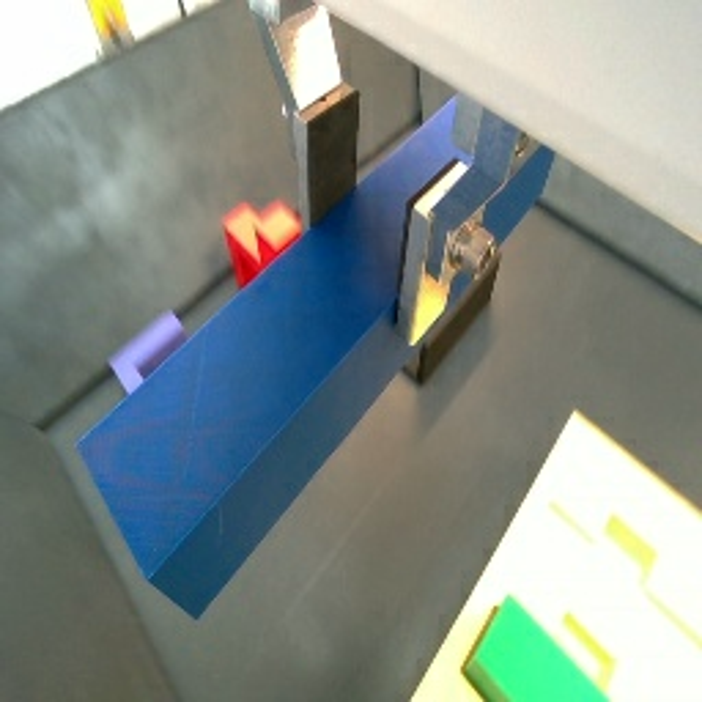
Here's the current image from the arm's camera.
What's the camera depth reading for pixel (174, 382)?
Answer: 13.1 cm
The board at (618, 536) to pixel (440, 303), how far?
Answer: 23.4 cm
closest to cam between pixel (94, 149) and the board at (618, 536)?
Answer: the board at (618, 536)
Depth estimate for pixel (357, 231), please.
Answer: 16.0 cm
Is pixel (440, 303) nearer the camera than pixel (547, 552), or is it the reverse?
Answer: pixel (440, 303)
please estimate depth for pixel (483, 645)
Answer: 23.5 cm
